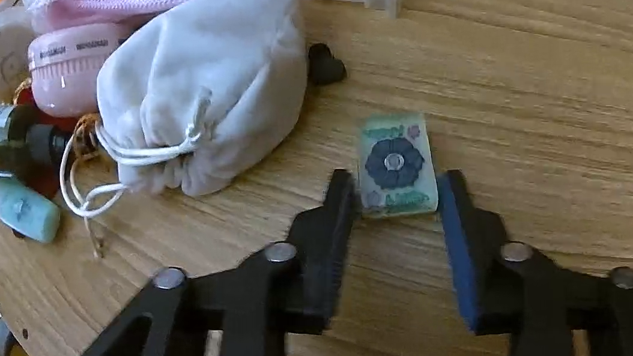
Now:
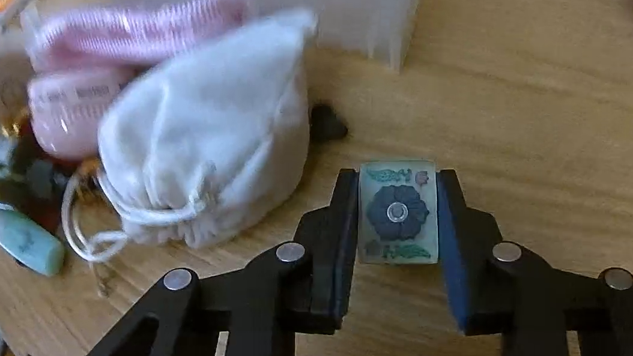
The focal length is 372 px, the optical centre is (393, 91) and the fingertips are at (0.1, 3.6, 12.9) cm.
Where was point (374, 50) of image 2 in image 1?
out of view
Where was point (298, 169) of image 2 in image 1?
[296, 105]
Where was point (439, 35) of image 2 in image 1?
out of view
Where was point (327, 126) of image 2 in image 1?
[324, 69]
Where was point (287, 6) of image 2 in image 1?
out of view
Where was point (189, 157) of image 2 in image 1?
[186, 89]
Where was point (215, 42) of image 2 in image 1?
out of view
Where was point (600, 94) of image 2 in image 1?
[596, 38]
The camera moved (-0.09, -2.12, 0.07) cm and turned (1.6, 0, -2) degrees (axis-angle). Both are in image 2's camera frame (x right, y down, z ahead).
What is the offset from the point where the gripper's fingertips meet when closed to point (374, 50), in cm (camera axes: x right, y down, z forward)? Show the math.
Same point in image 1: out of view, so can't triangulate
Depth by eye ≈ 18.3 cm
Right of the camera = (x − centre x) × depth / focal length = (374 − 393) × 18.3 / 372 = -0.9 cm
Down from the camera = (y − centre y) × depth / focal length = (50 − 91) × 18.3 / 372 = -2.0 cm
From the fingertips = (right, down, depth) − fingertips = (-0.9, -2.0, 18.3) − (0.1, 3.6, 12.9) = (-1.0, -5.6, 5.4) cm
Is that point where the fingertips would close? no
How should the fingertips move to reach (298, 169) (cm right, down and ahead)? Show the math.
Same point in image 1: (296, 105)
Lens distortion: small
Corrected for the turn = (296, 105) rotated by (-1.6, 0, 2) degrees = (295, 112)
Disparity in y = 112 − 169 = -57 px
Pixels from centre = 112 − 91 = 21 px
Depth = (focal length × move down − pixels from centre × move ahead) / disparity = (372 × (-2.12) − 21 × 0.07) / (-57) = (-788.64 − 1.47) / (-57) = -790.11 / (-57) = 13.9 cm
Right of the camera ≈ -3.7 cm
Down from the camera ≈ 3.1 cm
From the fingertips = (right, down, depth) − fingertips = (-3.7, 3.1, 13.9) − (0.1, 3.6, 12.9) = (-3.8, -0.5, 1.0) cm
Is that point where the fingertips would close? maybe
